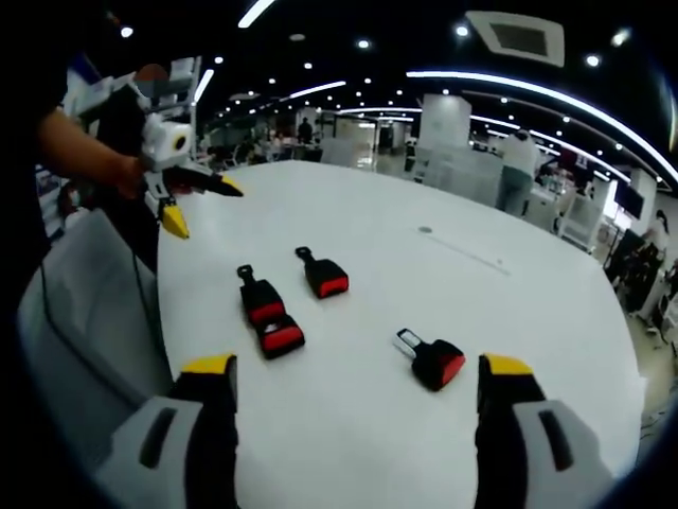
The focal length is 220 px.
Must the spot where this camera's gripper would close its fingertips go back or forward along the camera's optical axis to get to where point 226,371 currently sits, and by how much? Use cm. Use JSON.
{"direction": "back", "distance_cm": 4.1}

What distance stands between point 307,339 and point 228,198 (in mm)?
727

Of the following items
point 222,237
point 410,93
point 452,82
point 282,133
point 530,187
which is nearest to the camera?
point 222,237

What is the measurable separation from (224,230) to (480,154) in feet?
4.198

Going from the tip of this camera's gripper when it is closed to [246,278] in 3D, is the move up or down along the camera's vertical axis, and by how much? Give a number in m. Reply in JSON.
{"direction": "up", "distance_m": 0.033}

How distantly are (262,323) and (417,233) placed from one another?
434mm

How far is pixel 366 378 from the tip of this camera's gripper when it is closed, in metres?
0.109

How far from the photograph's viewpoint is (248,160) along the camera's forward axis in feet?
14.827

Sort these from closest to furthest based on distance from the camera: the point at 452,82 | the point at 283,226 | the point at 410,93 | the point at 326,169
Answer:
the point at 283,226, the point at 326,169, the point at 452,82, the point at 410,93

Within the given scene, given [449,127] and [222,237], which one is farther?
[449,127]

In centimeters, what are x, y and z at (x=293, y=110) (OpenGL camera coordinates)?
(-146.6, 417.8, -511.9)

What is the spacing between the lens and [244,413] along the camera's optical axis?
16.3 cm

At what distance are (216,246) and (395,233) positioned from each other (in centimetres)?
41.7

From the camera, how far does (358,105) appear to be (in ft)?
17.485

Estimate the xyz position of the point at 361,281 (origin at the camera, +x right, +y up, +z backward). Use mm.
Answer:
(25, -34, -362)

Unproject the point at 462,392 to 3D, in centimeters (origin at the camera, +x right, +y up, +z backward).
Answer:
(12.7, -14.5, -19.1)

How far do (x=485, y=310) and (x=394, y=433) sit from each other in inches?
9.75

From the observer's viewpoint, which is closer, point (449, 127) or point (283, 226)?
point (283, 226)

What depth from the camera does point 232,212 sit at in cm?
61.9

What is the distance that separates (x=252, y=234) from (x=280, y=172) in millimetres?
923

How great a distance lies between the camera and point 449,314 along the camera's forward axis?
0.985 feet

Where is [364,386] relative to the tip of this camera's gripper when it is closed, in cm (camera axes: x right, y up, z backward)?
(1.5, -6.8, -7.9)

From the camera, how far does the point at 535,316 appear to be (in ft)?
0.944

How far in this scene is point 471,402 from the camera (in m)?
0.179

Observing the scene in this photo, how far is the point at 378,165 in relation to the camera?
16.840ft

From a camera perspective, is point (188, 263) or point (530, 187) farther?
point (530, 187)

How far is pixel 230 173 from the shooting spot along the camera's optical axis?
1.290 metres
